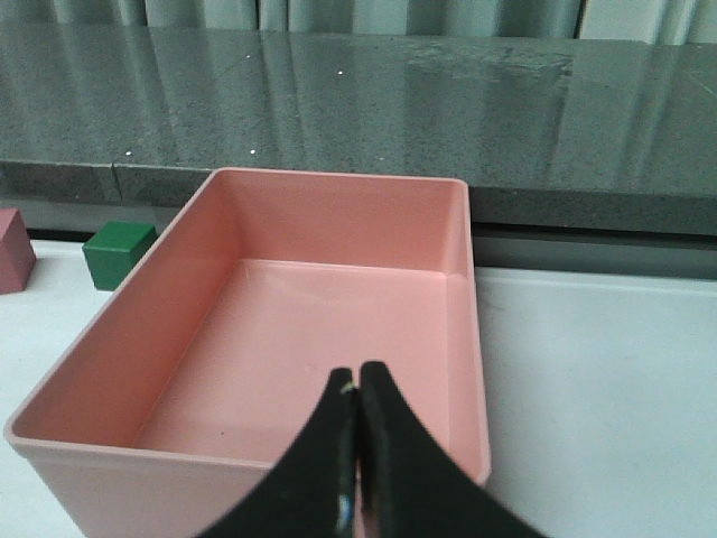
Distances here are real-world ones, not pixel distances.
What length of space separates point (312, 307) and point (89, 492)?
0.25 m

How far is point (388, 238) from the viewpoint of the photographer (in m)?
0.54

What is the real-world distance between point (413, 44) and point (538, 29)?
0.787 ft

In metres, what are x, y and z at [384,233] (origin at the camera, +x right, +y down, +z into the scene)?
(0.029, -0.022, 0.534)

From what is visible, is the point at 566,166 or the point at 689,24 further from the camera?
the point at 689,24

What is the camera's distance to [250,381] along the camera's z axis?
426 mm

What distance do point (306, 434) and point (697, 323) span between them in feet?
1.66

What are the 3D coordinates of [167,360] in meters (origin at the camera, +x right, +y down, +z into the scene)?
(-0.145, 0.081, 0.429)

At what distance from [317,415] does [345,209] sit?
17.36 inches

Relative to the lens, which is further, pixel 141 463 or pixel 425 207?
pixel 425 207

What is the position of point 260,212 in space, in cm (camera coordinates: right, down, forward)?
(-9.2, -4.3, 53.9)

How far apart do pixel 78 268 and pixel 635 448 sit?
1.726ft

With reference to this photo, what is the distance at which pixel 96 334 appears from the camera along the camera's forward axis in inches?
13.48

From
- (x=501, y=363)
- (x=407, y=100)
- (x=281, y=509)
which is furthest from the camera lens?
(x=407, y=100)

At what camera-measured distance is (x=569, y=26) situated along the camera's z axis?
39.82 inches

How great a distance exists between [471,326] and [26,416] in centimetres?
25.2

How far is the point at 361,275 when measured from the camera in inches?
21.57

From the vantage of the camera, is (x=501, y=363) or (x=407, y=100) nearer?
(x=501, y=363)

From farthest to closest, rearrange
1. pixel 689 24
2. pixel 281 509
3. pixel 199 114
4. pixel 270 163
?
pixel 689 24 > pixel 199 114 > pixel 270 163 > pixel 281 509

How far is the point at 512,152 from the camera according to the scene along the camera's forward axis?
0.58 metres

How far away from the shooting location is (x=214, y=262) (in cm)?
51.3

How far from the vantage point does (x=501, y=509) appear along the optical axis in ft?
0.22

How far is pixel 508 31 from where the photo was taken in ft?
3.38
